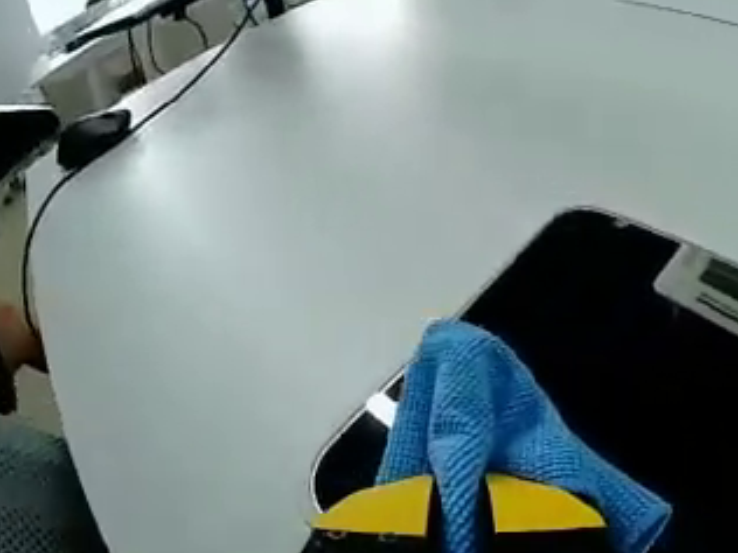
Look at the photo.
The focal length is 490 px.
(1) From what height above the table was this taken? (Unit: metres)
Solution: ~0.136 m
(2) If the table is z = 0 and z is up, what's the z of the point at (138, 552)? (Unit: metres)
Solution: ~0.000 m
